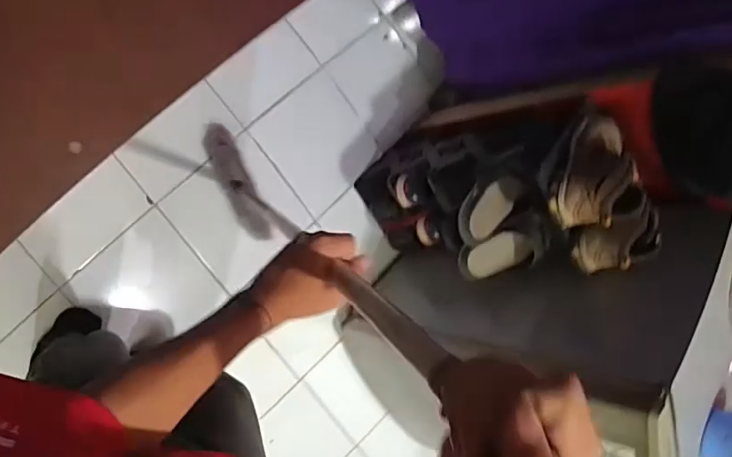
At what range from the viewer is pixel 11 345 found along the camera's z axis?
1011 millimetres

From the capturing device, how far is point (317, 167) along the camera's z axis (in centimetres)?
145.1

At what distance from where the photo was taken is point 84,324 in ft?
3.557

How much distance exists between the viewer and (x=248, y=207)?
1274 millimetres

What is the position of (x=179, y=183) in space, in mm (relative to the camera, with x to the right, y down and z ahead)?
(-436, -110, 1234)

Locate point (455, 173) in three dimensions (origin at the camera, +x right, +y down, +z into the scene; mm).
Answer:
(199, -119, 1181)

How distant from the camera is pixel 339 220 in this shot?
1.472 metres

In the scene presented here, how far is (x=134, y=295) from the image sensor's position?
3.811ft

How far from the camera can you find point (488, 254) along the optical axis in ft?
3.699

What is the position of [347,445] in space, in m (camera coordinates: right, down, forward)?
(-0.028, 0.596, 1.438)

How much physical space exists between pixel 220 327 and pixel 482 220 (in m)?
0.718

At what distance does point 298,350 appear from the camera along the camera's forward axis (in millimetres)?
1381

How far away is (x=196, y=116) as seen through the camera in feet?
4.154
